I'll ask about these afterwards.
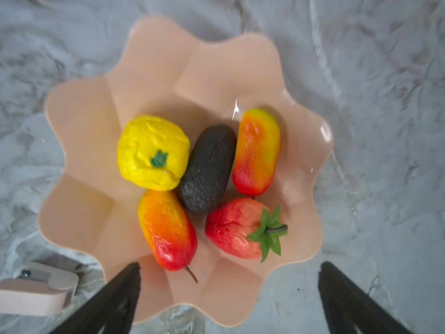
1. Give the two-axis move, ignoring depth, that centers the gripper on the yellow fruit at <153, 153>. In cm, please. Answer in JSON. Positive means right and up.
{"right_cm": -6.0, "up_cm": 2.8}
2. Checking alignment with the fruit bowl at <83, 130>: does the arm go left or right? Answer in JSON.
{"estimate": "left"}
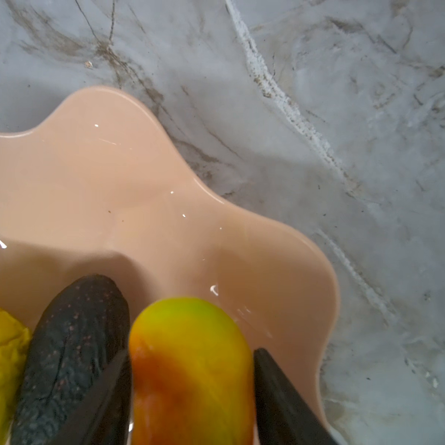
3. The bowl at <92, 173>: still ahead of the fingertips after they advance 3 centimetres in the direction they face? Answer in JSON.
{"estimate": true}
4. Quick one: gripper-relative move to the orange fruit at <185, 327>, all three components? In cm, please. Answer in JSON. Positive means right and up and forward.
{"right_cm": -0.2, "up_cm": 2.0, "forward_cm": -0.2}
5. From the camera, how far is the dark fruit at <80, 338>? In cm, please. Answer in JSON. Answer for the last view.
{"estimate_cm": 10.6}
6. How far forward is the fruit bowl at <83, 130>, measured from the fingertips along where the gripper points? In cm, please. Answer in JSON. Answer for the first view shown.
{"estimate_cm": 10.2}
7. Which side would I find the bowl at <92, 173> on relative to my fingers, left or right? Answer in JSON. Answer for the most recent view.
{"estimate": "left"}
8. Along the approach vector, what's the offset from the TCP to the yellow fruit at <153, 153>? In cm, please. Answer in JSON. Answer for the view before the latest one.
{"estimate_cm": 7.6}
